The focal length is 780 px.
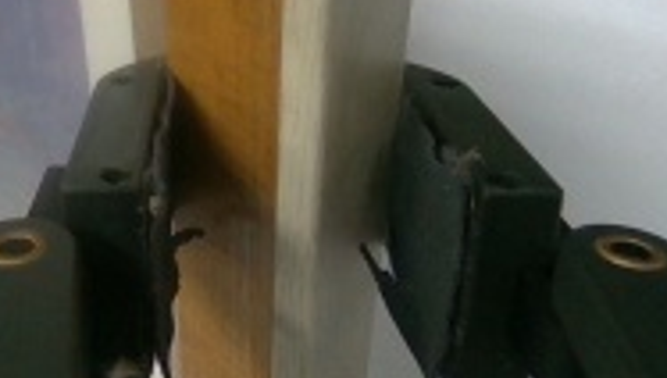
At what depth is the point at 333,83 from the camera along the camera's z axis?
0.081m

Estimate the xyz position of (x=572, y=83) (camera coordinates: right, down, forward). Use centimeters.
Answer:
(6.3, -2.9, 21.9)

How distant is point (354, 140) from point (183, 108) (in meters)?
0.021

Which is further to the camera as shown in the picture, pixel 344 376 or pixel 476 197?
pixel 344 376

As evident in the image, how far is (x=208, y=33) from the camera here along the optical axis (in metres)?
0.087

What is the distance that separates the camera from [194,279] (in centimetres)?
10.0

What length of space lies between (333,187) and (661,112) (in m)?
0.148

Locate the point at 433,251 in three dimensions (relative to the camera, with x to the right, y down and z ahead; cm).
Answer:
(1.0, 0.6, 8.4)

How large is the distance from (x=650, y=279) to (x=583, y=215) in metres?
0.132

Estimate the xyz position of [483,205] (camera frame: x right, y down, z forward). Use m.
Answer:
(0.013, 0.001, 0.075)

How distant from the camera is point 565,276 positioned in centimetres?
7.2

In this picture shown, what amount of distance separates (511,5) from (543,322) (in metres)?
0.180

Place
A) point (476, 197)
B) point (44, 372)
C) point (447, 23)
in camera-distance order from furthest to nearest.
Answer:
point (447, 23)
point (476, 197)
point (44, 372)

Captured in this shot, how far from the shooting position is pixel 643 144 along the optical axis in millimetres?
206

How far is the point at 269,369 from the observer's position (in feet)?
0.323

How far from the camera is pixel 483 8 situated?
240 millimetres

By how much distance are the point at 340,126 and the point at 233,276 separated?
2.4cm

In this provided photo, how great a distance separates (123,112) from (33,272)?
27 millimetres

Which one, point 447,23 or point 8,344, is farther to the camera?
point 447,23

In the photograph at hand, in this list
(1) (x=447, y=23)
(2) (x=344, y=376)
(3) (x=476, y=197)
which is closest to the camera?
(3) (x=476, y=197)

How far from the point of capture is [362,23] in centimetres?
8.2

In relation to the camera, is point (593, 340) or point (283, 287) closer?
point (593, 340)

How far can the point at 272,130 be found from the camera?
8.6cm
